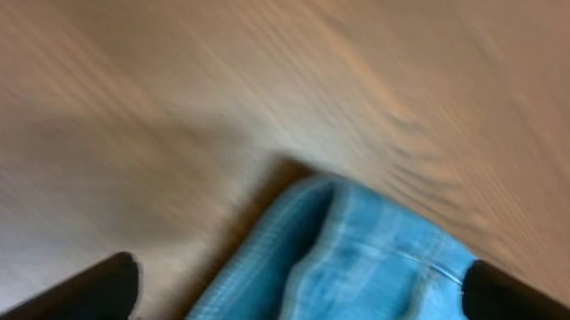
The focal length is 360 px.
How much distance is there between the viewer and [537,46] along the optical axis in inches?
11.32

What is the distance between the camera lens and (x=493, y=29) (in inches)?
10.67

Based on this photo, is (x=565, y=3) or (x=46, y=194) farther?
(x=565, y=3)

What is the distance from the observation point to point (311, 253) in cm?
22.5

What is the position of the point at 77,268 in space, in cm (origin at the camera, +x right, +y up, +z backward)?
(-11.3, -5.9, -20.0)

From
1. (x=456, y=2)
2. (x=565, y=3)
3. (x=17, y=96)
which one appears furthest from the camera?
(x=565, y=3)

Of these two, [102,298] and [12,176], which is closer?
[102,298]

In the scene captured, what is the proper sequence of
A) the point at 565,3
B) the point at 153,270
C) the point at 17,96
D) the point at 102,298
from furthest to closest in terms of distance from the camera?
the point at 565,3, the point at 153,270, the point at 17,96, the point at 102,298

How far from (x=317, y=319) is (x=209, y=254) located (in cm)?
8.3

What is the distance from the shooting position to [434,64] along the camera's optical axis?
257 millimetres

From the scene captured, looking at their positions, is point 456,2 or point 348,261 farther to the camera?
point 456,2

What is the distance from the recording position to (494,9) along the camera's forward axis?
269 mm

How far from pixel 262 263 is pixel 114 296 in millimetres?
138

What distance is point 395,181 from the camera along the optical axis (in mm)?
257

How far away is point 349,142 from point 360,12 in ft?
0.290

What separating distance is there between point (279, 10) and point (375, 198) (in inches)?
5.31

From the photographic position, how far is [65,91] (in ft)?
0.619

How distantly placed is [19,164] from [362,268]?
0.206 metres

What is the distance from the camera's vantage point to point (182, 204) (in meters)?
0.213

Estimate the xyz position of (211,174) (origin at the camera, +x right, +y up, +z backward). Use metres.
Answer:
(-0.044, -0.009, -0.216)

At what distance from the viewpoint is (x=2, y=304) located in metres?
0.191

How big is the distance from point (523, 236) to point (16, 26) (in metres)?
0.392

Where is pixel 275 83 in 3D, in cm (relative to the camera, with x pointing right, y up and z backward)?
(-0.6, 4.8, -22.2)
